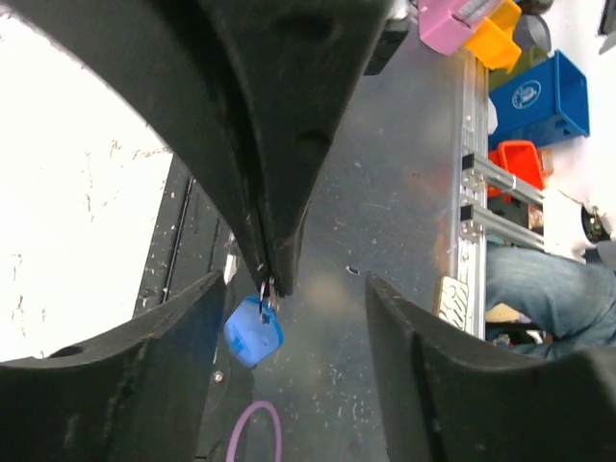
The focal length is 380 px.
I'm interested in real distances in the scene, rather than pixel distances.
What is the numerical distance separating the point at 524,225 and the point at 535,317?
22.3 centimetres

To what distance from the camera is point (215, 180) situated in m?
0.092

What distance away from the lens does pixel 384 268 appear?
612mm

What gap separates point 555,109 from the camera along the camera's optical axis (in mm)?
1894

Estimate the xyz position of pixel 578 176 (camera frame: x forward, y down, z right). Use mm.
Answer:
(2081, -329, 1498)

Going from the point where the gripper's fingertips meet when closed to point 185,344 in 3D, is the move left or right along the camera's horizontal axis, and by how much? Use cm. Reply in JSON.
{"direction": "left", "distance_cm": 2.7}

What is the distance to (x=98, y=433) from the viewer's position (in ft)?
0.206

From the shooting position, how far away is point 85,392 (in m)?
0.056

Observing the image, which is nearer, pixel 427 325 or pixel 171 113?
pixel 171 113

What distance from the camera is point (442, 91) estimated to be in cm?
76.8

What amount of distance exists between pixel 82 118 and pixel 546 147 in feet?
8.212

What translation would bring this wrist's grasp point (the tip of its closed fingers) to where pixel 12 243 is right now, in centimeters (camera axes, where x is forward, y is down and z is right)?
(20.9, -1.1, -28.0)

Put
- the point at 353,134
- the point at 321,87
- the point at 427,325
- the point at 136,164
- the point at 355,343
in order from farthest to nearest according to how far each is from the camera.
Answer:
the point at 353,134, the point at 355,343, the point at 136,164, the point at 427,325, the point at 321,87

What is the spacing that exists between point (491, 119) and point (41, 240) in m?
1.947

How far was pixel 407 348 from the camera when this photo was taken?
0.083 metres

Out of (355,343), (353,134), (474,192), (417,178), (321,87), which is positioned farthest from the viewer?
(474,192)

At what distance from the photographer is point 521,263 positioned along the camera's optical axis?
81.4 cm

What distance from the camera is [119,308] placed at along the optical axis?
39.9 centimetres

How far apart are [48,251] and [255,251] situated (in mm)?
355

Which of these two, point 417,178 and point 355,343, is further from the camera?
point 417,178

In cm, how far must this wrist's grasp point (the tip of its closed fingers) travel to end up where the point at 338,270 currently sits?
41.5

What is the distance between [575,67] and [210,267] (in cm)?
245.4

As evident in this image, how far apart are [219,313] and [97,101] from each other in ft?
1.287

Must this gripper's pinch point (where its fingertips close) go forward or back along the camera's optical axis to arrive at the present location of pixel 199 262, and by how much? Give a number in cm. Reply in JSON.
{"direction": "forward", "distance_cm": 30.5}

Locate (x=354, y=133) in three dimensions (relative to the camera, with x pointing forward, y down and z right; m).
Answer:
(0.619, -0.168, 0.072)

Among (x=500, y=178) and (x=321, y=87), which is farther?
(x=500, y=178)

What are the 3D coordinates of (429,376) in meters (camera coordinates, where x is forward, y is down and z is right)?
(0.068, 0.026, 0.022)
